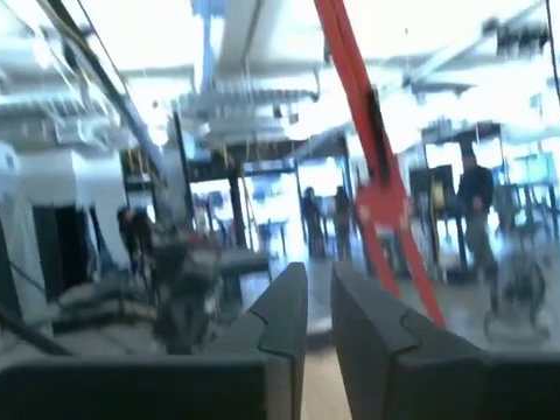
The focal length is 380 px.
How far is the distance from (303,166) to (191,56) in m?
1.688

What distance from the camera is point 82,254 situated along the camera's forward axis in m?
4.313

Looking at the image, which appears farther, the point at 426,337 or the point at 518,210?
the point at 518,210

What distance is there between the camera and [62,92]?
3585mm

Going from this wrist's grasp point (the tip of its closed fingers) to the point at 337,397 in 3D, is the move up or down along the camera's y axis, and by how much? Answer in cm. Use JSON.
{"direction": "down", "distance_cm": 27.0}

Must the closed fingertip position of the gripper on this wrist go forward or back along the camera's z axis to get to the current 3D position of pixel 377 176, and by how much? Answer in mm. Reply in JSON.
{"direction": "forward", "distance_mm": 220}

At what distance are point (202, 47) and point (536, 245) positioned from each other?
3.796 m

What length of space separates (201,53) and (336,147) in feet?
5.925

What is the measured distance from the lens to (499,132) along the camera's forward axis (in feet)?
13.086

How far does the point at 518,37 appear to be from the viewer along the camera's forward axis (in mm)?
3826

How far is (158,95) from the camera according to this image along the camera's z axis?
13.103 feet

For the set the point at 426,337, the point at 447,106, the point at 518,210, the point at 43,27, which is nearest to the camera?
the point at 426,337

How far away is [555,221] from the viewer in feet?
11.983

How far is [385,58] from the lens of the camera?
13.184 ft

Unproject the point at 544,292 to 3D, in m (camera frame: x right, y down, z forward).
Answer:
(2.067, 0.643, 2.901)

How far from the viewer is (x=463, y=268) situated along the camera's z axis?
4218 millimetres

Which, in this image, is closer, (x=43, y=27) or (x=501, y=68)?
(x=43, y=27)

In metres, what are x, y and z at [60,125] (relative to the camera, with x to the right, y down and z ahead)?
(-2.409, -0.927, 4.151)

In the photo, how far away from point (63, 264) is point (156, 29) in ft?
9.132

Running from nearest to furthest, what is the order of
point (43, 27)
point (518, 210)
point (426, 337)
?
point (426, 337) → point (43, 27) → point (518, 210)

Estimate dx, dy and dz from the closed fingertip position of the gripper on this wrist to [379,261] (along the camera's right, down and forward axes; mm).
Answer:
(76, 27, 223)

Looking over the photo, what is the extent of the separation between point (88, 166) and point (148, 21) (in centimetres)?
191.3

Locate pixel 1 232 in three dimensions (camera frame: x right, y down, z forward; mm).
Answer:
(-2937, 241, 3991)

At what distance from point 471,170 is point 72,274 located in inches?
182.93

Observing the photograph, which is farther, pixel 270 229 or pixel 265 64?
pixel 270 229

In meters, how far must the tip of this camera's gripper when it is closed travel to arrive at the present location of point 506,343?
3.245

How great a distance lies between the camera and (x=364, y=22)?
3583 millimetres
